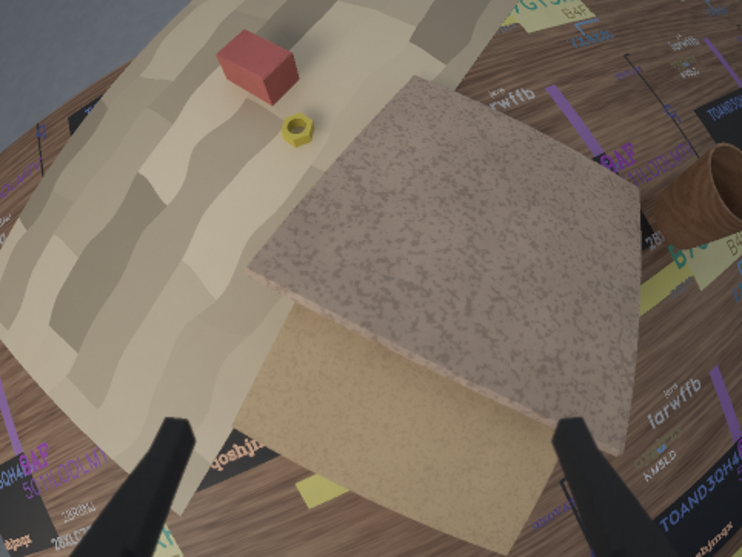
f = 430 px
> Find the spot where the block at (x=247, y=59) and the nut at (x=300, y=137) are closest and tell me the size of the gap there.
0.021 meters
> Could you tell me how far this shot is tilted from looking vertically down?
13°
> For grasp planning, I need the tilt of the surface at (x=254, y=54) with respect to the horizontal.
0°
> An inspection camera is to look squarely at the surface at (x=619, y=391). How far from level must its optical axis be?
67°
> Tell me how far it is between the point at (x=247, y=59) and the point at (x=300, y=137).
0.069 meters
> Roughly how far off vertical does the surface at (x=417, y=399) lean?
90°
